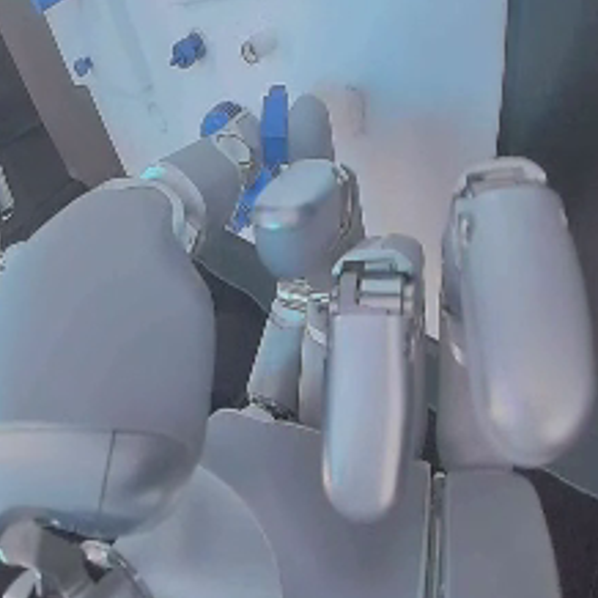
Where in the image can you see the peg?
[270,127]

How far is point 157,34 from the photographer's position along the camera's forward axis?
20.5 cm

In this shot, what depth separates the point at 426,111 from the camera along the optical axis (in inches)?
5.50

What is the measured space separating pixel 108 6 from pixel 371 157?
0.645 ft

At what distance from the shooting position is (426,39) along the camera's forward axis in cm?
11.8

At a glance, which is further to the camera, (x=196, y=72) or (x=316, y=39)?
(x=196, y=72)

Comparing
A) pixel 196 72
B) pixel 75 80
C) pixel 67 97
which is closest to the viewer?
pixel 196 72

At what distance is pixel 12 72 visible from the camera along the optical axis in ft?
2.527

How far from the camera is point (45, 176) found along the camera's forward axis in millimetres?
1008

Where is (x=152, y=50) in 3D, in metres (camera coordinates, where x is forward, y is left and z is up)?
(0.220, 0.102, 0.139)

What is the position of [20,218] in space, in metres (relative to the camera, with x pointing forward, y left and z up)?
(0.941, 0.877, 0.174)

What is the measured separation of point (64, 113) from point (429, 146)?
54.5 centimetres

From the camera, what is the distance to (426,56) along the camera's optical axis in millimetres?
123

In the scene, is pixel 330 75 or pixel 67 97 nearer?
pixel 330 75

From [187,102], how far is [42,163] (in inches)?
42.72

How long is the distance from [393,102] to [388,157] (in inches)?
1.03

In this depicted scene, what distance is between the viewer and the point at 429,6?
10.9cm

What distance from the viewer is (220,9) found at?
0.163 meters
